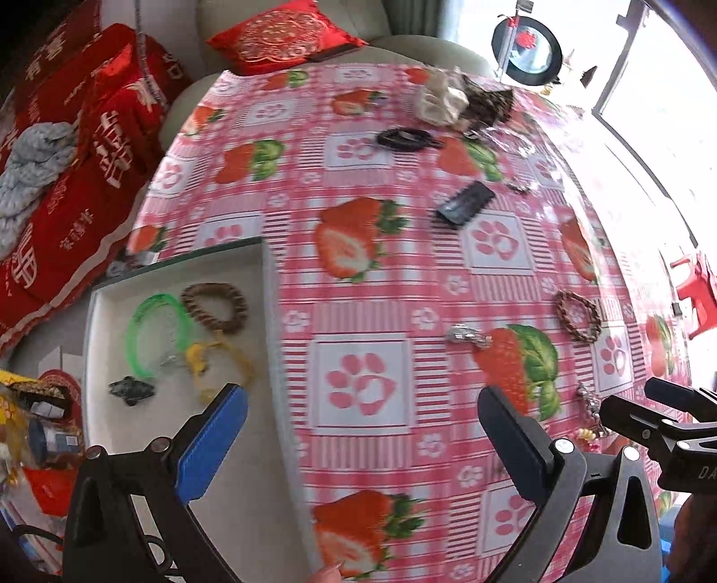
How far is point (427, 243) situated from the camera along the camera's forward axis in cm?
22.8

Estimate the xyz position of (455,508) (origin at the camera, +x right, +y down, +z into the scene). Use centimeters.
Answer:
(6.9, 14.8, 15.5)

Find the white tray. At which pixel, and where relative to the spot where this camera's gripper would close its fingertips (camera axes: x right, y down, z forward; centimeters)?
[246,478], offset (-8.3, 8.9, 2.9)

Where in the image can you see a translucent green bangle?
(157, 332)

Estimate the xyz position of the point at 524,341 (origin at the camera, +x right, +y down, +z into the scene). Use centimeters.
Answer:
(13.3, 2.8, 19.8)

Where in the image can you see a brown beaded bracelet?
[215, 307]

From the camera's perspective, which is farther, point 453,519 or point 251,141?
point 251,141

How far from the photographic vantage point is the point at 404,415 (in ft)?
0.596

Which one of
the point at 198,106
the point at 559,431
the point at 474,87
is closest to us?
the point at 559,431

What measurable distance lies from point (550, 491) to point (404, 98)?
1.475ft

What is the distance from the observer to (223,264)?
0.204 meters

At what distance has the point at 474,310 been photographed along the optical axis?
0.682 feet

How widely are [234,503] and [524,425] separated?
198mm

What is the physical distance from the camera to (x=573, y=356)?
19.1 centimetres

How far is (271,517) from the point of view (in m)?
0.149

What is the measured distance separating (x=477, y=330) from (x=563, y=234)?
0.545 feet

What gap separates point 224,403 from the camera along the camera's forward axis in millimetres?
89

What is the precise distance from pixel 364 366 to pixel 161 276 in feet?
0.632

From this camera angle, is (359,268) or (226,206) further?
(226,206)

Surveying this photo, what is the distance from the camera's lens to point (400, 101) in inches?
12.47
